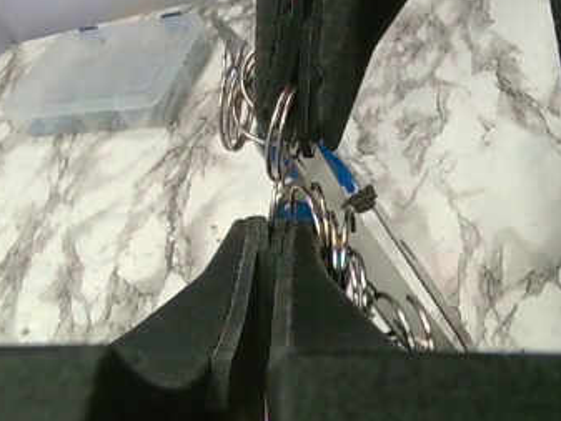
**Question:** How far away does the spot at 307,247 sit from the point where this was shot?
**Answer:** 122 mm.

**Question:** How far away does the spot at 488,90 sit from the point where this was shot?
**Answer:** 513 mm.

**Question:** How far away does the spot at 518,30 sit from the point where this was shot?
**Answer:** 548 mm.

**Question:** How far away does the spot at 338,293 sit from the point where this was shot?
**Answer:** 99 mm.

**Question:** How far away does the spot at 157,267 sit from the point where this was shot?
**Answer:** 520 mm.

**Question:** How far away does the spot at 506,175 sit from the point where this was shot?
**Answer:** 454 mm.

